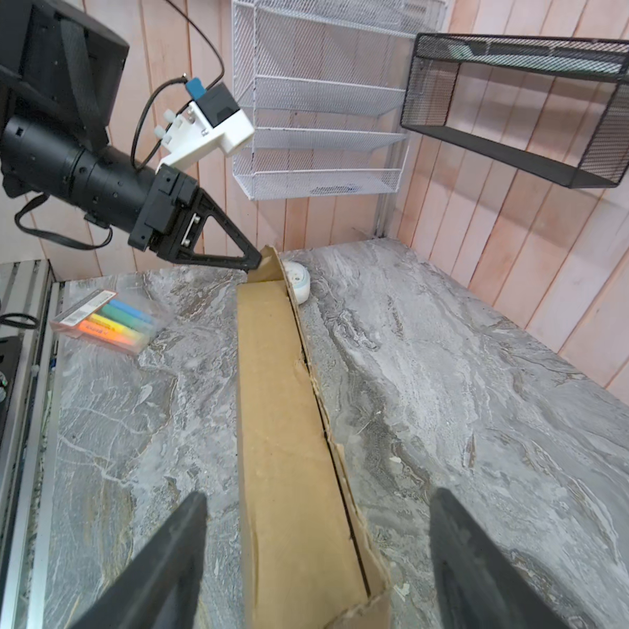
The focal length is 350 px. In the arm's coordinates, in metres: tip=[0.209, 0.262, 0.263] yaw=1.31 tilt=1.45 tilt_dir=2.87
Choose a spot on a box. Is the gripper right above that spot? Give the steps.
Box: at (312, 566)
Spot straight below the gripper: (293, 613)
Offset right in the image ≈ 0.007 m
Offset up in the image ≈ 0.015 m
Image right, in the arm's axes = (cos(yaw), sin(yaw)) = (cos(1.31), sin(1.31)) = (0.258, 0.966)
Image up, in the arm's axes = (-sin(yaw), cos(yaw)) = (-0.966, 0.258)
Move = offset right * image right + offset up * image up = 0.007 * (0.258, 0.966) + 0.015 * (-0.966, 0.258) = (-0.013, 0.011) m
Target = tip + move = (0.209, 0.262) + (-0.013, 0.011) = (0.196, 0.273) m
Length of the move = sqrt((-0.013)^2 + 0.011^2) = 0.017 m
Lined up (within 0.02 m)? 0.017 < 0.02, so yes
